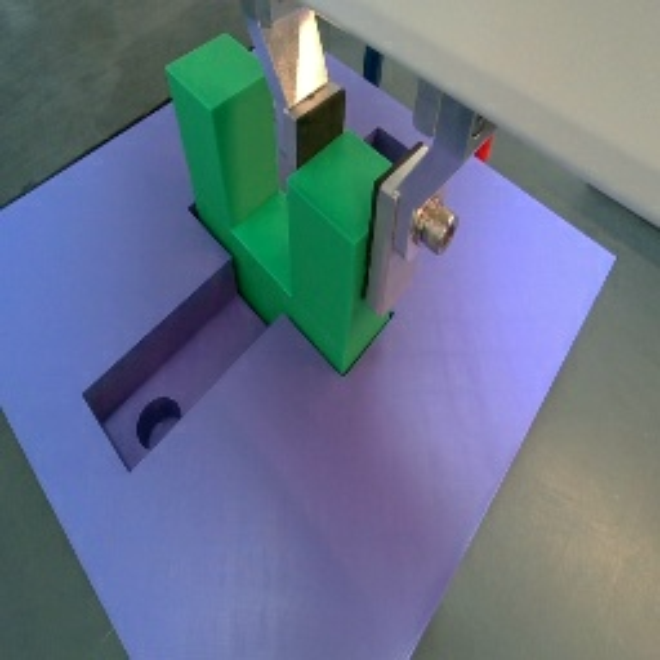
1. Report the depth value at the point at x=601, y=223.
11.2 inches
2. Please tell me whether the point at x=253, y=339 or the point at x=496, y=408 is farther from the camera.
The point at x=253, y=339
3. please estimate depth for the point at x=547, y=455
8.1 inches
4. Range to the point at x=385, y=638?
4.8 inches
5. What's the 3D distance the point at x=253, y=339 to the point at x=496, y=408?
4.3 inches
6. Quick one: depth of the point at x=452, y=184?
8.4 inches
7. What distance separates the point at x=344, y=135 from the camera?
5.6 inches
